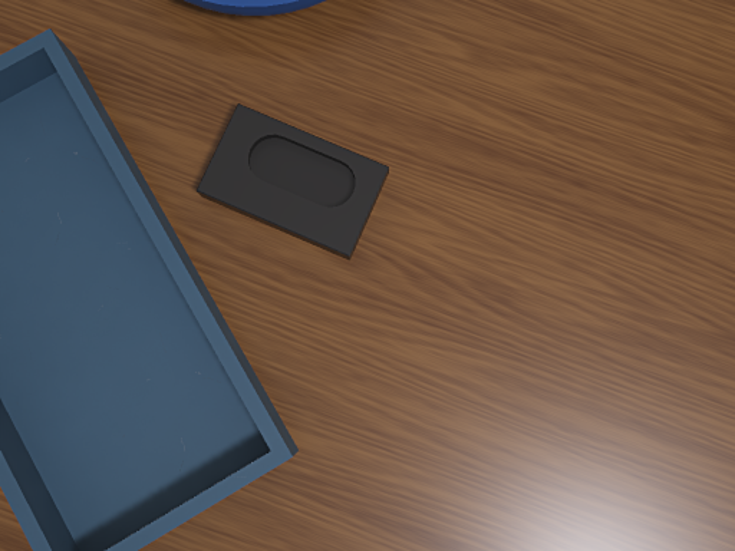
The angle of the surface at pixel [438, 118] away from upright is 90°.
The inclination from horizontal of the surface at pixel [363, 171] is 0°.
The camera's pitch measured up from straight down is 8°.
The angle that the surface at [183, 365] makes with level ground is 0°.
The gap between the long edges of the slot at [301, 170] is 0.02 m.
